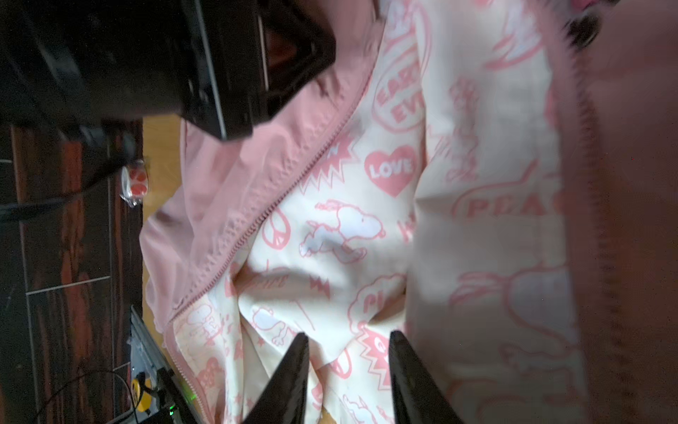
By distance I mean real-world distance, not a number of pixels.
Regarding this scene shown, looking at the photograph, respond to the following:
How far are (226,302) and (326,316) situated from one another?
92 millimetres

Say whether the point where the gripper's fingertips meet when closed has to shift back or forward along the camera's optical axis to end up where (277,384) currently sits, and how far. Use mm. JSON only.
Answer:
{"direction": "back", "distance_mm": 28}

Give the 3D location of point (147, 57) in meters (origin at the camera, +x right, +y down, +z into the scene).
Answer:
(-0.074, -0.053, 0.088)

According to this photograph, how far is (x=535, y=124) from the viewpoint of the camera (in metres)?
0.10

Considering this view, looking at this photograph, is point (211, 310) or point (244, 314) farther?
point (211, 310)

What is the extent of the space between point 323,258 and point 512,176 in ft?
0.36

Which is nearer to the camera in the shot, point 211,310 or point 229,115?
point 229,115

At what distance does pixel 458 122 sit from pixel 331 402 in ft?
0.69

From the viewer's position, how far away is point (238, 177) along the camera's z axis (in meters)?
0.18

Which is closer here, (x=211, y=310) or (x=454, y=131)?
(x=454, y=131)

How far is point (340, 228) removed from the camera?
0.15m

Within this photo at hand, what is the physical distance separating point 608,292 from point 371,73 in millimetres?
135

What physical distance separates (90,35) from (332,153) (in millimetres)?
104

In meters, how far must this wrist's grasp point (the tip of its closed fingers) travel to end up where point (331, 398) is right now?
0.13

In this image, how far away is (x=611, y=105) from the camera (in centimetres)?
8.6

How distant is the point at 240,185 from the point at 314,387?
0.16m

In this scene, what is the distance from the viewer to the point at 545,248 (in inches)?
3.68

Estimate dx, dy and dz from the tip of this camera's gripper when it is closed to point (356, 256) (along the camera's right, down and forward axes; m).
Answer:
(0.008, -0.024, 0.051)

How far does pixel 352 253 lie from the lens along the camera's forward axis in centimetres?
14.7

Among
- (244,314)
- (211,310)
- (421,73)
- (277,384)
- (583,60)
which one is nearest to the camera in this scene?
(277,384)

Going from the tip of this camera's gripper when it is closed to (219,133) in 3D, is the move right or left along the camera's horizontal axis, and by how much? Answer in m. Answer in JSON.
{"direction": "left", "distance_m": 0.053}

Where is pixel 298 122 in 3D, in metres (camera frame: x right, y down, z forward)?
(-0.030, -0.052, 0.150)

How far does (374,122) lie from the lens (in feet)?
0.42

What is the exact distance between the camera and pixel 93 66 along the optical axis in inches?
3.26

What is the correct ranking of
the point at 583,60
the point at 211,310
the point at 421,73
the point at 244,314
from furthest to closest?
the point at 211,310
the point at 244,314
the point at 421,73
the point at 583,60

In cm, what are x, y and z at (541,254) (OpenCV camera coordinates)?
(7.7, 1.6, 9.4)

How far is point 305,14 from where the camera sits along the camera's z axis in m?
0.12
